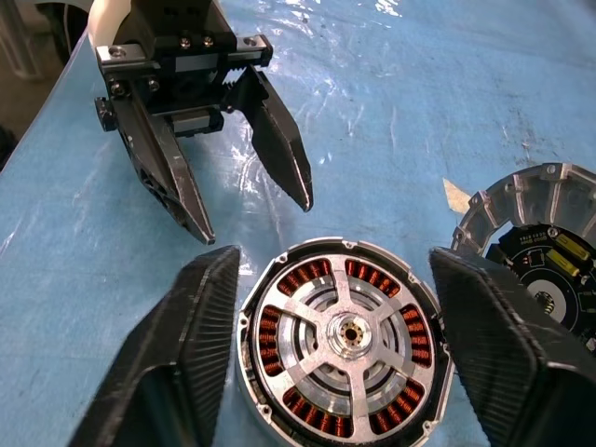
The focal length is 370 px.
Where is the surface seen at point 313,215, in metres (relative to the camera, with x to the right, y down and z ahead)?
(0.013, -0.006, 0.224)

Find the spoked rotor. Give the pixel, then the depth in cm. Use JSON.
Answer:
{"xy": [347, 336], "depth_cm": 15.4}

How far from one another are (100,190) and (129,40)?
8.7 centimetres

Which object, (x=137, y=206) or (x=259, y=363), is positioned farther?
(x=137, y=206)

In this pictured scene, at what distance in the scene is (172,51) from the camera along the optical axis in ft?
0.478

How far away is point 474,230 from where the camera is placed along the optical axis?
146 mm

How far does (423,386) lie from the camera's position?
0.150 metres

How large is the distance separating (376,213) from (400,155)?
0.060 meters

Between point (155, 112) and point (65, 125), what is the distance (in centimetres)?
9.8

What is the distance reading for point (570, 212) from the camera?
0.110 m

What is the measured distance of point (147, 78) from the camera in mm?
153

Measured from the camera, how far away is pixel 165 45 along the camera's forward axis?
5.62 inches

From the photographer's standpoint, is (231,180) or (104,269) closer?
(104,269)

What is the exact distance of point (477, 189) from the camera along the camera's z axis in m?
0.262

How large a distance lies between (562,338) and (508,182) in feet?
0.260

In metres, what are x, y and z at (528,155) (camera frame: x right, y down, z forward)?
(0.192, -0.057, 0.294)

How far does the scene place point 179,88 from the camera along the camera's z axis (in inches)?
6.62
